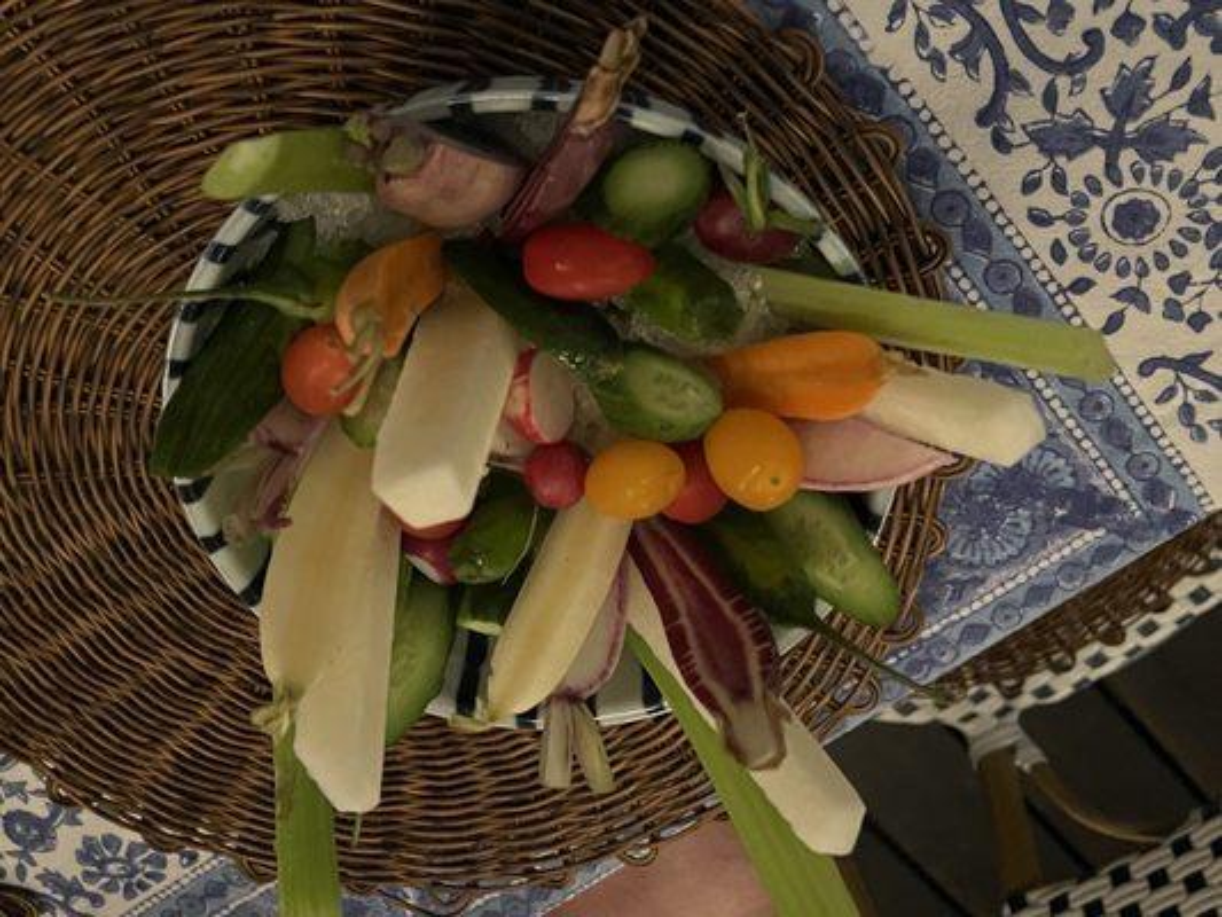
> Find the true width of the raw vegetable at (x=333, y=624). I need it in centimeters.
I'd estimate 3.8 cm.
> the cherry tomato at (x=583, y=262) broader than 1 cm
Yes
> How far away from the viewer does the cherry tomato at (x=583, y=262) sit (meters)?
Depth: 0.714 m.
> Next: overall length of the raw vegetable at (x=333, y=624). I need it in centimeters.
I'd guess 11.0 cm.
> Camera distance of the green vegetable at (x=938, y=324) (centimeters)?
I'd say 73.7 cm.
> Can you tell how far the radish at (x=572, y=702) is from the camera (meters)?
0.799 m, roughly.
